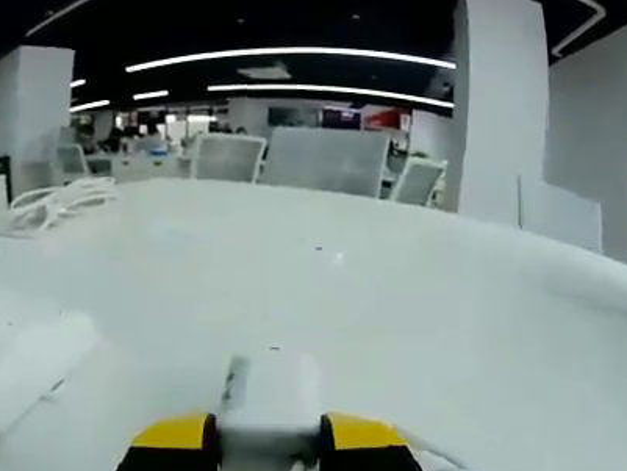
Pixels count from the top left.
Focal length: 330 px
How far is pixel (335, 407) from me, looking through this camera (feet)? 0.5 ft
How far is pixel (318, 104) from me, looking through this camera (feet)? 14.8 ft
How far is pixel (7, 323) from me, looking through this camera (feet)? 0.5 ft
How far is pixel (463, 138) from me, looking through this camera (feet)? 7.8 ft
